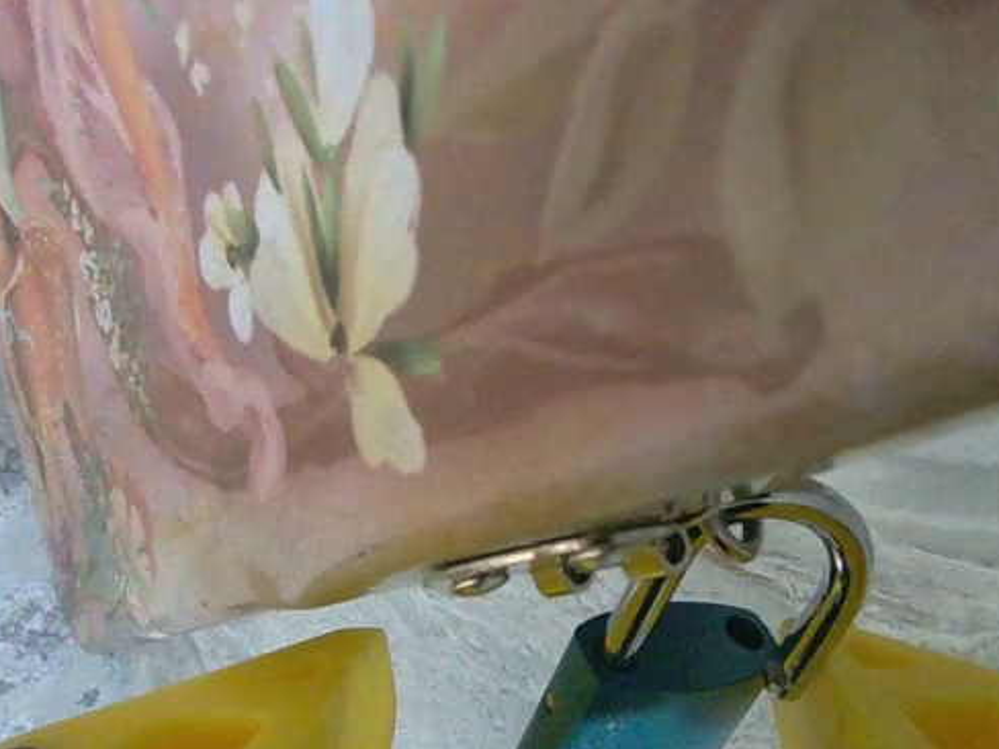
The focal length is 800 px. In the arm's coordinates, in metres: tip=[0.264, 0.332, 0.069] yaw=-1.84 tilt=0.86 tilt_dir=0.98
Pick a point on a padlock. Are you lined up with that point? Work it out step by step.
Padlock: at (656, 684)
Where the gripper would land if lowered straight down: (823, 532)
Error right in the picture ≈ 0.016 m, ignoring height (the point only appears left of the landing spot because of the viewpoint)
Error up in the picture ≈ 0.006 m, ignoring height (the point only appears below the landing spot because of the viewpoint)
Picture right, in the arm's axes = (cos(yaw), sin(yaw)) = (cos(-1.84), sin(-1.84)) = (-0.266, -0.964)
Picture up, in the arm's axes = (-sin(yaw), cos(yaw)) = (0.964, -0.266)
Move = error right × picture right + error up × picture up = 0.016 × (-0.266, -0.964) + 0.006 × (0.964, -0.266) = (0.002, -0.017) m
Goal = tip + move = (0.264, 0.332) + (0.002, -0.017) = (0.266, 0.315) m
Length of the move = √(0.002² + (-0.017)²) = 0.017 m
Lined up (within 0.02 m)? 0.017 < 0.02, so yes
